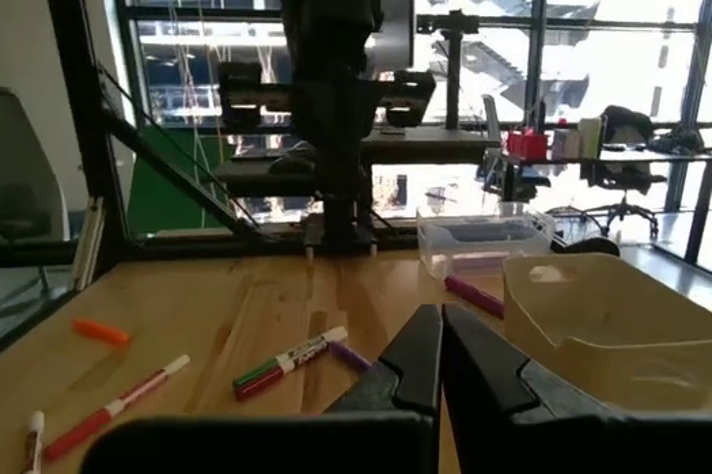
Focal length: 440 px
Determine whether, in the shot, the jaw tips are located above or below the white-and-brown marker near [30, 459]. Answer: above
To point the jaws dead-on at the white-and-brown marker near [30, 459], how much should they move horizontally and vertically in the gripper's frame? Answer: left 0.273 m, down 0.194 m
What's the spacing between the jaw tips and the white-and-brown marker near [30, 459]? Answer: 0.363 m
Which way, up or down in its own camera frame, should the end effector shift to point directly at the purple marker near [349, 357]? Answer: down
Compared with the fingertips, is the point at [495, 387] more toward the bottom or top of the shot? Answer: bottom
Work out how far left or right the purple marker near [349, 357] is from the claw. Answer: left 0.064 m
